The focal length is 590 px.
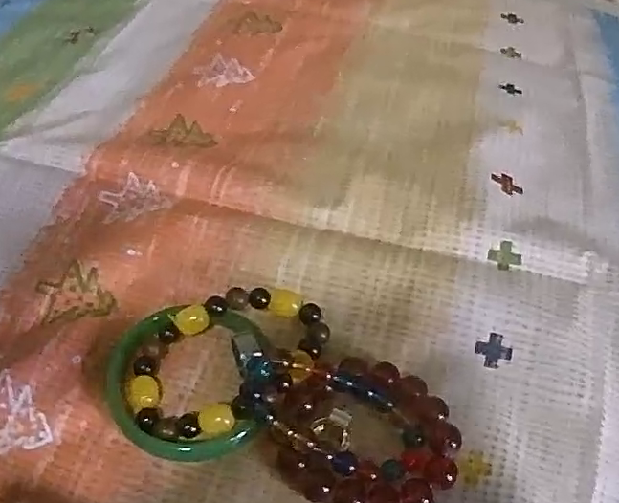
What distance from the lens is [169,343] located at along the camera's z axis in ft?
0.816

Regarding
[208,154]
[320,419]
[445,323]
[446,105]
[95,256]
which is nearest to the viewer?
[320,419]

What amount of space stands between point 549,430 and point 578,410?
17mm

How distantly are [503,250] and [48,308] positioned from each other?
221 mm

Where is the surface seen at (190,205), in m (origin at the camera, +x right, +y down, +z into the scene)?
(-0.061, -0.025, 0.302)

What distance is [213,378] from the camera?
0.239m

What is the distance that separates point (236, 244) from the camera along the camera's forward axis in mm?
284

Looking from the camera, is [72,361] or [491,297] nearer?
[72,361]

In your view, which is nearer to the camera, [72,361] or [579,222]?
[72,361]

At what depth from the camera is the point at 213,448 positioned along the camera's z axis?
21.4 cm

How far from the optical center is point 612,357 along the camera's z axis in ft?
0.794

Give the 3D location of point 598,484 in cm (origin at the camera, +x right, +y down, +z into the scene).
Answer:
(11.9, 8.8, 20.4)

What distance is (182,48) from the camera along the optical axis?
41.1 cm

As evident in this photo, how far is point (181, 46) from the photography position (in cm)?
41.3

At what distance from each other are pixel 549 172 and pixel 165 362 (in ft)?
0.786

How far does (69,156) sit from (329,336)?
19.3 centimetres

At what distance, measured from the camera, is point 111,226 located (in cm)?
29.2

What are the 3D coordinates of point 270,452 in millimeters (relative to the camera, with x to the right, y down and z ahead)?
(-15, 78, 218)

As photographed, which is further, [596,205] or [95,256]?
[596,205]

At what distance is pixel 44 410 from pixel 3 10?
45.3cm

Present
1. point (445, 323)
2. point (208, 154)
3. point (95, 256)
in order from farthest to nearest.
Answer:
point (208, 154), point (95, 256), point (445, 323)

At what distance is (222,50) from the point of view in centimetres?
40.8

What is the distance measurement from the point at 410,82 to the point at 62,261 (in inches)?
9.76
